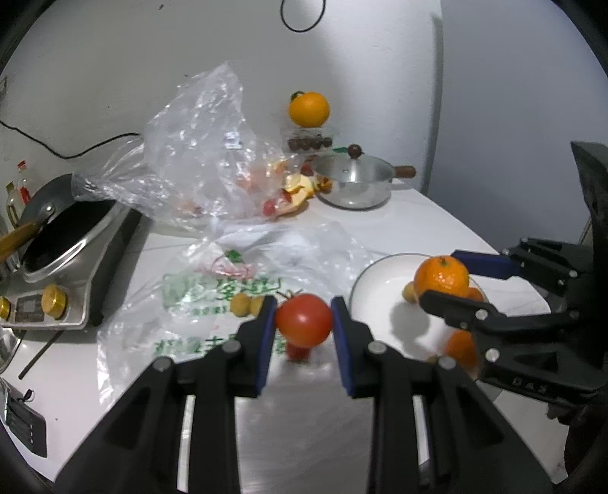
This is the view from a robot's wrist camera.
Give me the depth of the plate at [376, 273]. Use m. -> 0.258 metres.
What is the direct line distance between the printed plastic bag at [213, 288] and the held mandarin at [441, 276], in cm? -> 25.1 centimetres.
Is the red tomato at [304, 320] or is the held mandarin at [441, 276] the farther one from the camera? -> The held mandarin.
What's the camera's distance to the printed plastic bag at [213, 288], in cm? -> 27.6 centimetres.
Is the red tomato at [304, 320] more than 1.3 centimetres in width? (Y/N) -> Y.
